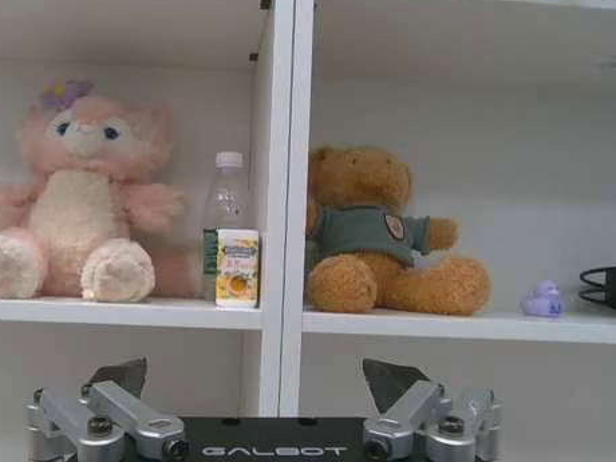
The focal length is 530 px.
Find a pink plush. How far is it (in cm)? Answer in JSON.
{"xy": [93, 147], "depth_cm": 61.0}
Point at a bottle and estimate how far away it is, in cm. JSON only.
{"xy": [226, 208], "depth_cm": 61.3}
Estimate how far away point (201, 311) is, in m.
0.499
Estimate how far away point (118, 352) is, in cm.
72.5
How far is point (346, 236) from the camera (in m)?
0.630
